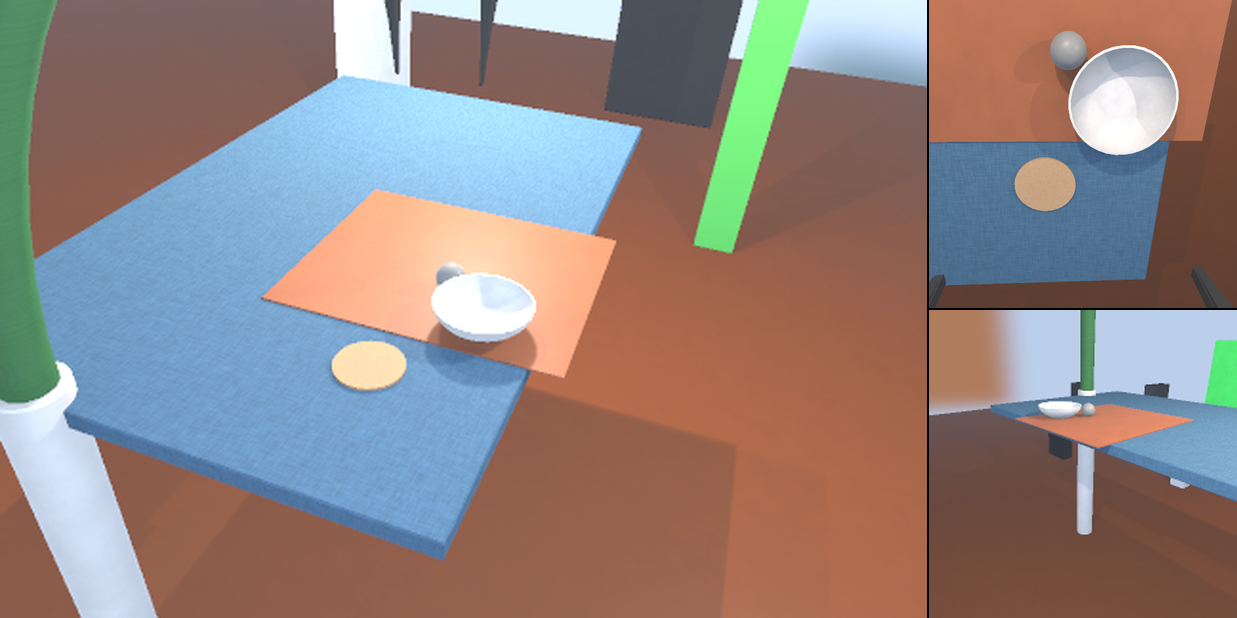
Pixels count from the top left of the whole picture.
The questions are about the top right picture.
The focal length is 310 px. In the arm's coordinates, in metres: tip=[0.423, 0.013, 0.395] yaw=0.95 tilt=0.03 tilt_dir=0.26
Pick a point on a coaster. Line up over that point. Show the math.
Coaster: at (1044, 183)
Going straight down, the gripper lands at: (1062, 89)
Offset right in the picture: about -0.029 m
Offset up in the picture: about -0.140 m
Picture right, in the arm's axes = (cos(yaw), sin(yaw)) = (cos(0.95), sin(0.95)) = (0.582, 0.813)
Picture up, in the arm's axes = (-sin(yaw), cos(yaw)) = (-0.813, 0.582)
Move = offset right * picture right + offset up * picture up = -0.029 * (0.582, 0.813) + (-0.140) * (-0.813, 0.582) = (0.097, -0.105) m
Target = tip + move = (0.423, 0.013) + (0.097, -0.105) = (0.520, -0.092) m
Distance to move = sqrt(0.097^2 + (-0.105)^2) = 0.143 m
Lined up before moving (within 0.02 m)? 0.143 >= 0.02, so no
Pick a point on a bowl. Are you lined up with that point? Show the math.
Bowl: at (1123, 100)
Going straight down, the gripper lands at: (1062, 89)
Offset right in the picture: about 0.081 m
Offset up in the picture: about -0.014 m
Picture right, in the arm's axes = (cos(yaw), sin(yaw)) = (cos(0.95), sin(0.95)) = (0.582, 0.813)
Picture up, in the arm's axes = (-sin(yaw), cos(yaw)) = (-0.813, 0.582)
Move = offset right * picture right + offset up * picture up = 0.081 * (0.582, 0.813) + (-0.014) * (-0.813, 0.582) = (0.059, 0.058) m
Target = tip + move = (0.423, 0.013) + (0.059, 0.058) = (0.482, 0.071) m
Distance to move = sqrt(0.059^2 + 0.058^2) = 0.083 m
Lined up (within 0.02 m)? 0.083 >= 0.02, so no
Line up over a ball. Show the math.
Ball: at (1068, 50)
Going straight down, the gripper lands at: (1062, 89)
Offset right in the picture: about 0.007 m
Offset up in the picture: about 0.053 m
Picture right, in the arm's axes = (cos(yaw), sin(yaw)) = (cos(0.95), sin(0.95)) = (0.582, 0.813)
Picture up, in the arm's axes = (-sin(yaw), cos(yaw)) = (-0.813, 0.582)
Move = offset right * picture right + offset up * picture up = 0.007 * (0.582, 0.813) + 0.053 * (-0.813, 0.582) = (-0.039, 0.037) m
Target = tip + move = (0.423, 0.013) + (-0.039, 0.037) = (0.384, 0.050) m
Distance to move = sqrt((-0.039)^2 + 0.037^2) = 0.054 m
Lined up before moving (within 0.02 m)? 0.054 >= 0.02, so no
